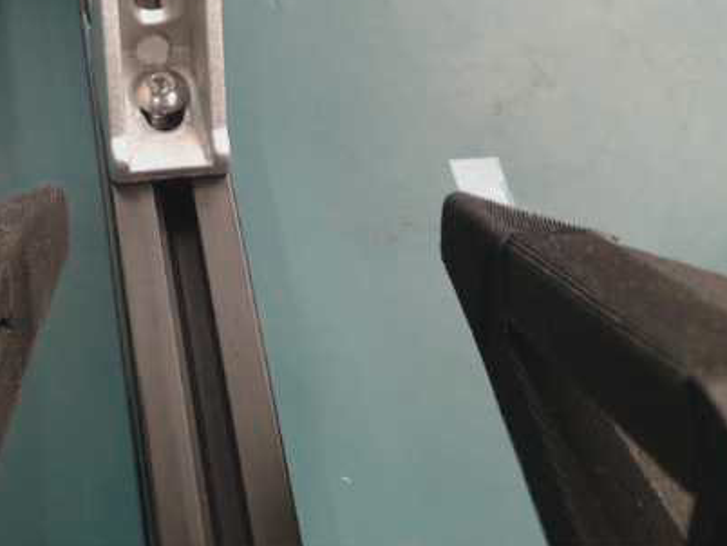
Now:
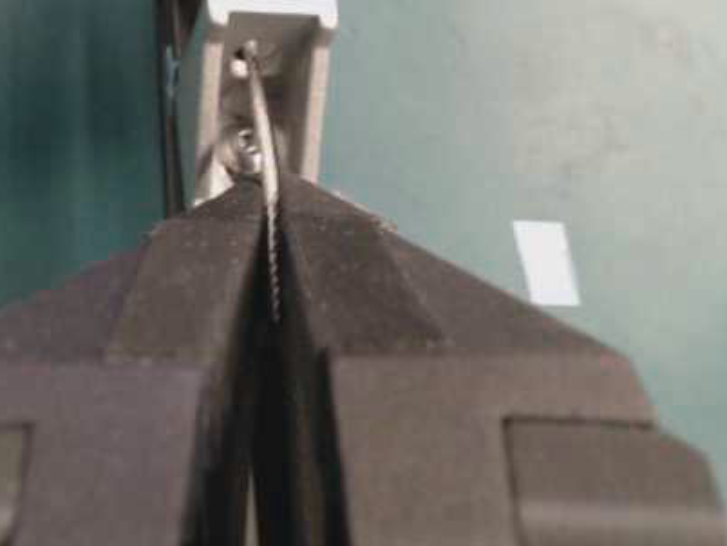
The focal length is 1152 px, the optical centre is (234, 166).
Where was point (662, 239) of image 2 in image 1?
[598, 164]
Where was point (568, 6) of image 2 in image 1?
out of view
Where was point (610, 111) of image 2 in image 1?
[536, 52]
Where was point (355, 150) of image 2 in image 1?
[290, 113]
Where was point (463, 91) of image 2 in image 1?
[391, 48]
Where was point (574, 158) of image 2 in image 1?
[504, 98]
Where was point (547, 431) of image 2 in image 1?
on the gripper
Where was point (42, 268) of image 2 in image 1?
out of view
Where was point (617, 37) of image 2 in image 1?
out of view
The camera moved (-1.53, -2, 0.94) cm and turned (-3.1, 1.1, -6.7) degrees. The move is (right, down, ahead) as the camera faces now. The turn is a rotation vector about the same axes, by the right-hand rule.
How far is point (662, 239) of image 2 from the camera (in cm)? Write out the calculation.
In image 1: (598, 164)
Lens distortion: small
Without the rotation = (598, 164) rotated by (3.1, -1.1, 6.7) degrees = (575, 143)
Disparity in y = 143 - 239 = -96 px
Pixels from centre = 143 - 166 = -23 px
Depth = (focal length * move down - pixels from centre * move ahead) / disparity = (1152 * (-2) - (-23) * 0.94) / (-96) = (-2304 - (-21.62)) / (-96) = -2282.38 / (-96) = 23.8 cm
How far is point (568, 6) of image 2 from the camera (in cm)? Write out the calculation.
In image 1: out of view, so can't triangulate
Estimated depth ≈ 26.1 cm
